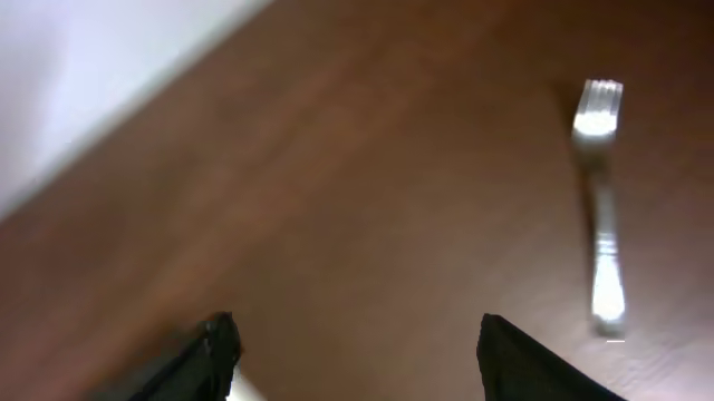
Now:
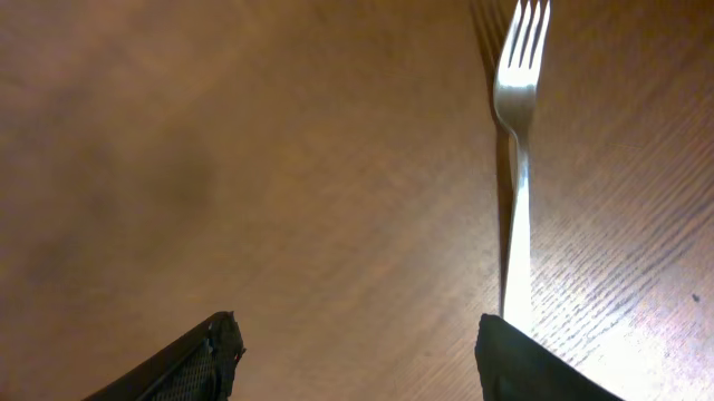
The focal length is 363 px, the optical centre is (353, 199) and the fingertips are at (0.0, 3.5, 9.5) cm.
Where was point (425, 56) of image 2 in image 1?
[520, 121]
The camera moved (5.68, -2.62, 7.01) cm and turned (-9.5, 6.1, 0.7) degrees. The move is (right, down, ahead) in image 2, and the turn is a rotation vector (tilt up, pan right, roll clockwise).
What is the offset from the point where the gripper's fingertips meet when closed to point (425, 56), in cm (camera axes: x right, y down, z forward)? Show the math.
In image 1: (520, 121)
Lens distortion: small
Without the rotation = (520, 121) rotated by (9.5, -6.1, -0.7) degrees = (481, 58)
Parallax in x = 481 - 425 = 56 px
Pixels from centre = 481 - 353 = 128 px
Depth = (focal length * move right - pixels from centre * move ahead) / parallax = (363 * 5.68 - 128 * 7.01) / 56 = (2061.84 - 897.28) / 56 = 1164.56 / 56 = 20.8 cm
Right of the camera = (x - centre x) * depth / focal length = (425 - 353) * 20.8 / 363 = 4.1 cm
Down from the camera = (y - centre y) * depth / focal length = (56 - 199) * 20.8 / 363 = -8.2 cm
Offset = (right, down, depth) - fingertips = (4.1, -8.2, 20.8) - (0.0, 3.5, 9.5) = (4.1, -11.7, 11.3) cm
Between the fingers? no
